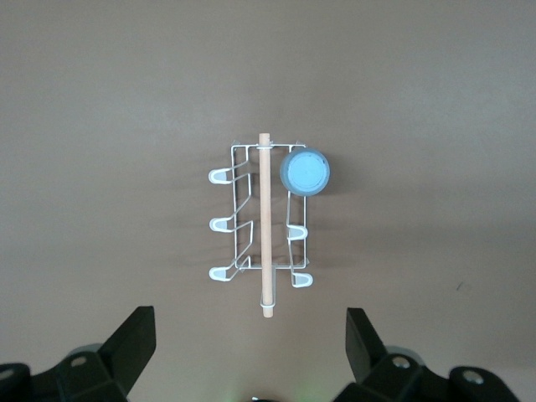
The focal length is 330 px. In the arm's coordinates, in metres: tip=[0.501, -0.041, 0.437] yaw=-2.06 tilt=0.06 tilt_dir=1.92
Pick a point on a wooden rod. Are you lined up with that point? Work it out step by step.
Wooden rod: at (264, 224)
Going straight down, the gripper lands at: (270, 225)
Error right in the picture ≈ -0.008 m
Error up in the picture ≈ 0.002 m
Picture right, in the arm's axes = (cos(yaw), sin(yaw)) = (cos(-2.06), sin(-2.06)) = (-0.470, -0.883)
Picture up, in the arm's axes = (-sin(yaw), cos(yaw)) = (0.883, -0.470)
Move = error right · picture right + error up · picture up = -0.008 · (-0.470, -0.883) + 0.002 · (0.883, -0.470) = (0.006, 0.006) m
Goal = tip + move = (0.501, -0.041) + (0.006, 0.006) = (0.507, -0.035) m
Length of the move = √(0.006² + 0.006²) = 0.008 m
Lined up (within 0.02 m)? 0.008 < 0.02, so yes
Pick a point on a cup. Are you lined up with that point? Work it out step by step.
Cup: at (303, 171)
Going straight down, the gripper lands at: (270, 225)
Error right in the picture ≈ 0.044 m
Error up in the picture ≈ 0.070 m
Picture right, in the arm's axes = (cos(yaw), sin(yaw)) = (cos(-2.06), sin(-2.06)) = (-0.470, -0.883)
Picture up, in the arm's axes = (-sin(yaw), cos(yaw)) = (0.883, -0.470)
Move = error right · picture right + error up · picture up = 0.044 · (-0.470, -0.883) + 0.070 · (0.883, -0.470) = (0.041, -0.072) m
Goal = tip + move = (0.501, -0.041) + (0.041, -0.072) = (0.542, -0.113) m
Length of the move = √(0.041² + (-0.072)²) = 0.083 m
Lined up (within 0.02 m)? 0.083 ≥ 0.02, so no
